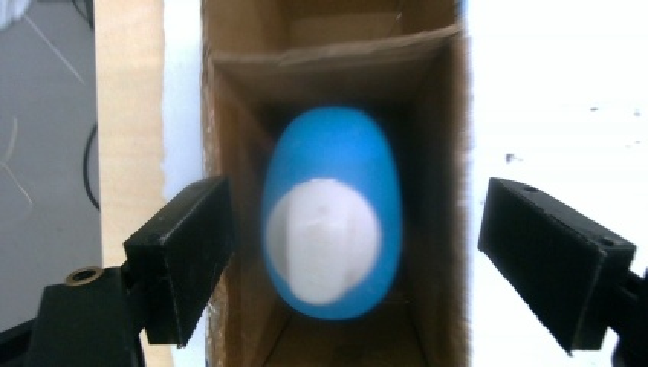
Input: depth from camera for point x=497, y=168
(in metres)
Output: It's about 0.273 metres away.
Input: Compute the norm of the vector from point x=431, y=48 to point x=453, y=98. (in metres)
Output: About 0.023 metres apart.
Input: Guess how far point x=333, y=158 is from the lens. (in metres)
Output: Point x=333, y=158 sits about 0.117 metres away.
Input: Of point x=118, y=210 and point x=431, y=48, is the latter farther from the camera? (yes/no)
Output: No
Input: Which is nearer to the camera, would you say: point x=453, y=98 or point x=526, y=83?
Output: Looks like point x=453, y=98.
Input: Report the depth value at point x=344, y=126. (in metres)
Output: About 0.129 metres.
Input: I need the actual distance from point x=333, y=158 to point x=497, y=168, not the on-screen one. (in metres)
Output: My estimate is 0.209 metres.
